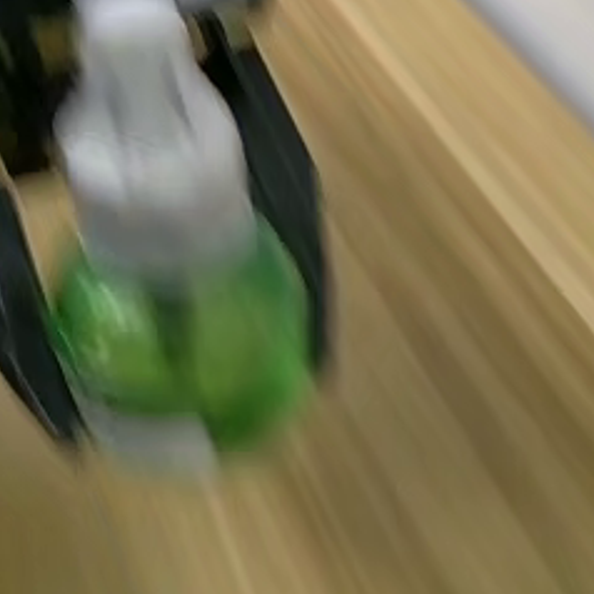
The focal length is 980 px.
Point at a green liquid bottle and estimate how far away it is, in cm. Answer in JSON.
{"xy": [178, 290], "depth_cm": 15.6}
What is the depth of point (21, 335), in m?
0.169
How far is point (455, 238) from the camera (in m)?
0.401
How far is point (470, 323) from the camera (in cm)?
37.0
